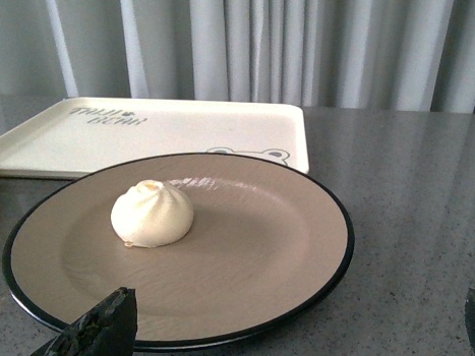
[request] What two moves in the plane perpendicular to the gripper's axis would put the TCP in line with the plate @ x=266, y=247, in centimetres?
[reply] The alignment correction needed for the plate @ x=266, y=247 in the gripper frame is 0.3 centimetres to the left and 10.1 centimetres down.
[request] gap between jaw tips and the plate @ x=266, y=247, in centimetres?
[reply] The straight-line distance between the gripper tips and the plate @ x=266, y=247 is 19.3 centimetres.
